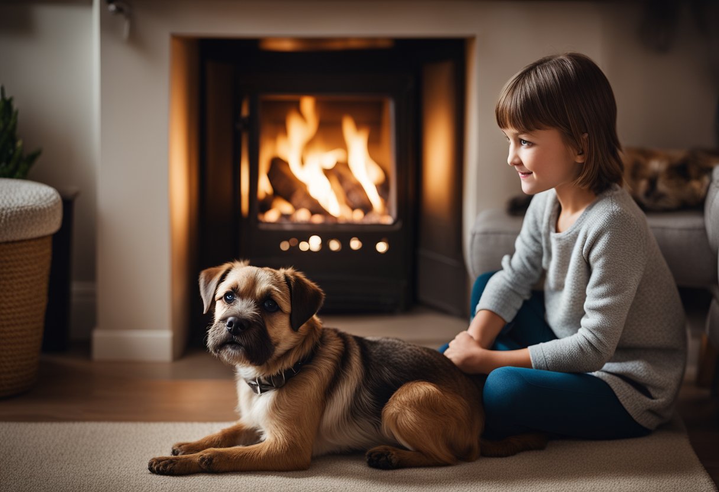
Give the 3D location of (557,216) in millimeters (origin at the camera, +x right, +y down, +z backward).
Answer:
(510, -75, -1931)

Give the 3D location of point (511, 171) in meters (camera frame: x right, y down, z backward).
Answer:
(0.54, -0.27, -2.68)

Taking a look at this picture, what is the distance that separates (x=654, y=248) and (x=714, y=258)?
45 cm

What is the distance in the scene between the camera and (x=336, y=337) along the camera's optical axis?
1.82 metres

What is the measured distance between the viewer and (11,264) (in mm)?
2148

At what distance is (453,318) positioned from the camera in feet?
10.1

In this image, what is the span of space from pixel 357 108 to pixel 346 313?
853mm

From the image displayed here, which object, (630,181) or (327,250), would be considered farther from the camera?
(327,250)

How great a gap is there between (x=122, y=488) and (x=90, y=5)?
6.31 ft

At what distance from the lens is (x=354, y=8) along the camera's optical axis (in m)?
2.58

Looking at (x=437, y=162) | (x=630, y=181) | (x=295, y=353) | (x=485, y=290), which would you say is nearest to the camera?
(x=295, y=353)

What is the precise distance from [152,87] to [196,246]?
2.37 ft

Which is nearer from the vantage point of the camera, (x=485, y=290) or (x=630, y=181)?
(x=485, y=290)

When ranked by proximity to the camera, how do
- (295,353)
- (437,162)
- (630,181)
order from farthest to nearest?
1. (437,162)
2. (630,181)
3. (295,353)

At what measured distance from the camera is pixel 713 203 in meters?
2.14

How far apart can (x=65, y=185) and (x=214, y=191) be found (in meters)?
0.56

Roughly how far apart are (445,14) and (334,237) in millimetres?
979

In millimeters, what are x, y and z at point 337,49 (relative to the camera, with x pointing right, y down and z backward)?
(-89, -787, -2996)

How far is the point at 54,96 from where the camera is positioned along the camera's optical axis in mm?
2844

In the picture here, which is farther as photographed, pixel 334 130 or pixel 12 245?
pixel 334 130

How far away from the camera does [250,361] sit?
1.59 meters

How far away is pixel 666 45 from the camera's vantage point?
2863 millimetres

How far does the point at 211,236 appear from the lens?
3031mm
